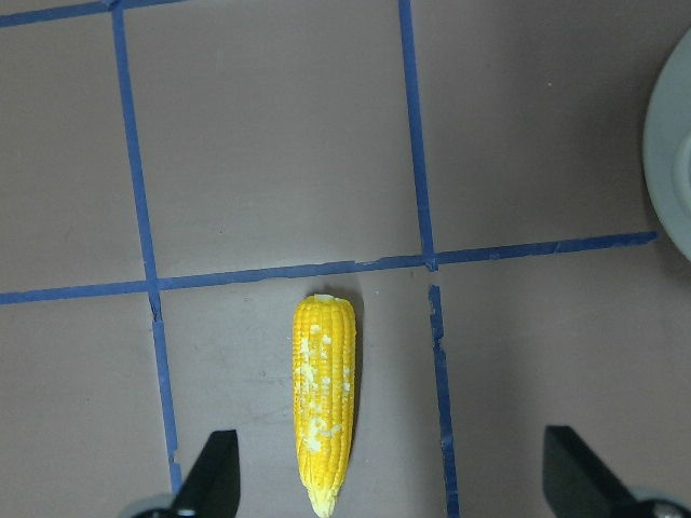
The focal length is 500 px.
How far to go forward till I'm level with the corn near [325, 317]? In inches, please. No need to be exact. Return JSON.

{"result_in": 9}

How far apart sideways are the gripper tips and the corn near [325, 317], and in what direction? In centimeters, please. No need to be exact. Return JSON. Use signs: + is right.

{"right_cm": -3}

